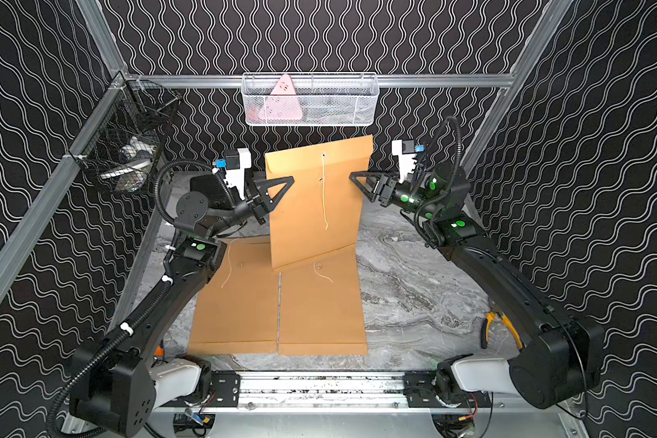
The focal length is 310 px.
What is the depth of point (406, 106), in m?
1.04
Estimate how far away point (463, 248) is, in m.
0.54
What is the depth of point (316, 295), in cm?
91.9
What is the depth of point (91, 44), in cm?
83.4
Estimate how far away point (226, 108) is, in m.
1.06
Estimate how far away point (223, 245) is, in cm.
59.6
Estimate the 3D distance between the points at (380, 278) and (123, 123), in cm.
95.0
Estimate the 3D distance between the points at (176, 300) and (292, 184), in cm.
31.5
